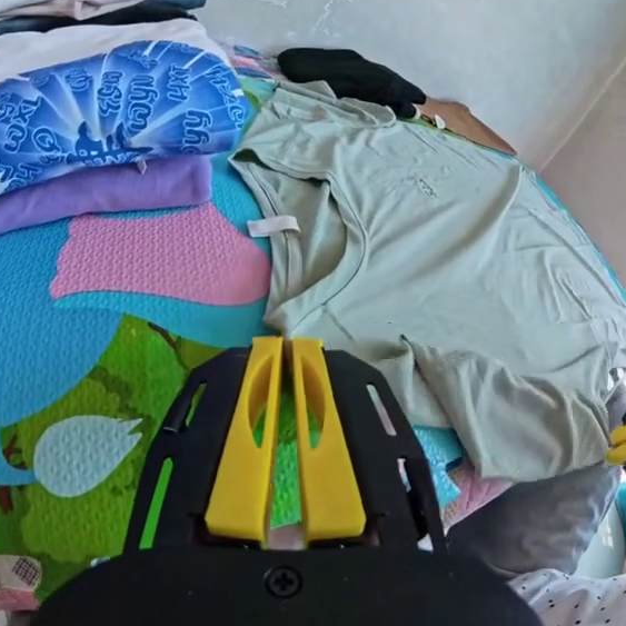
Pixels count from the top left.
the spot at pixel x=145, y=436 z-depth (mm) = 177
the spot at pixel x=457, y=516 z-depth (mm) = 280
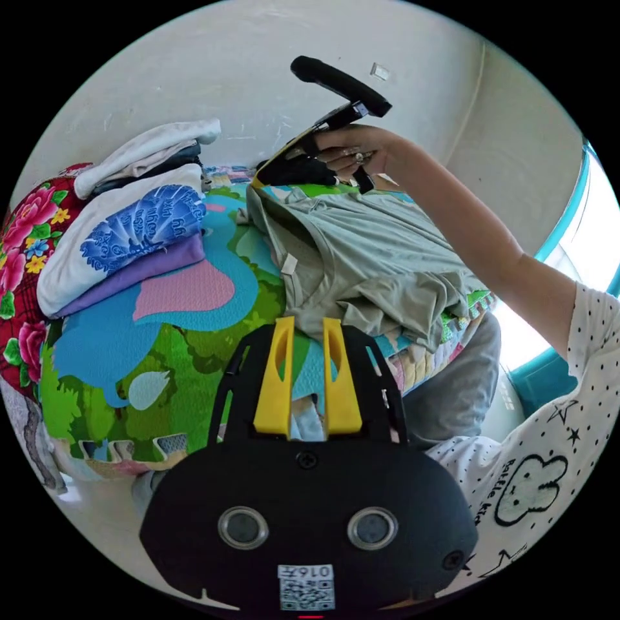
the spot at pixel x=330, y=403 z-depth (mm) = 69
the spot at pixel x=240, y=267 z-depth (mm) = 332
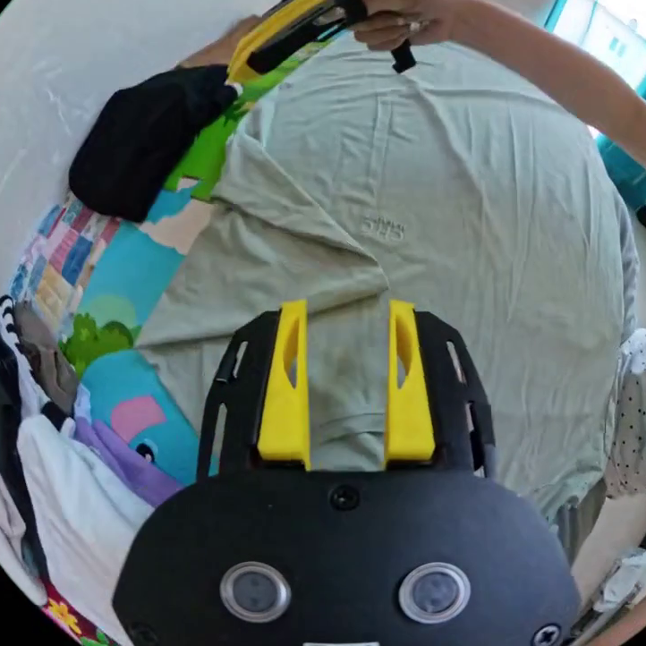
the spot at pixel x=195, y=255 z-depth (mm) = 295
the spot at pixel x=198, y=383 z-depth (mm) = 265
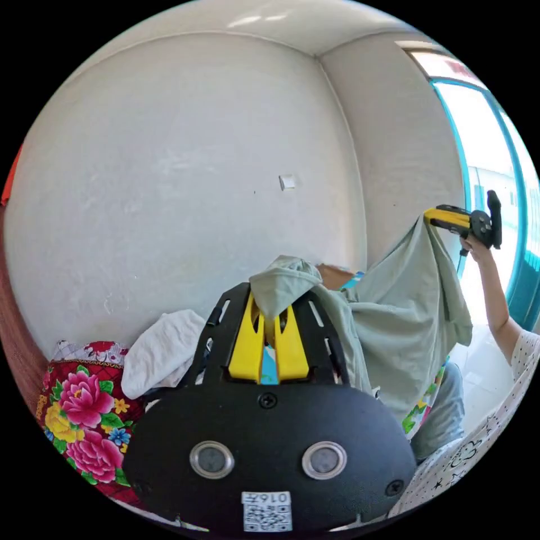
the spot at pixel x=187, y=313 z-depth (mm) = 725
the spot at pixel x=208, y=269 z-depth (mm) = 934
